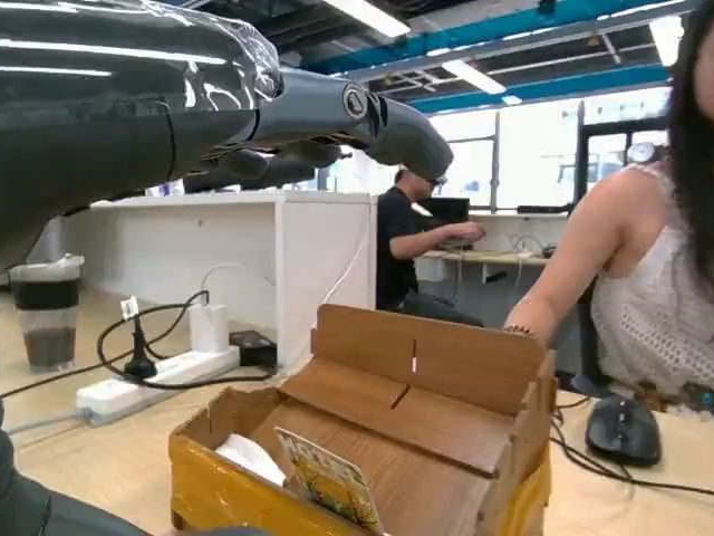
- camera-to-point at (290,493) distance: 26 cm.
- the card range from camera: 23 cm.
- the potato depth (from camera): Not in frame.
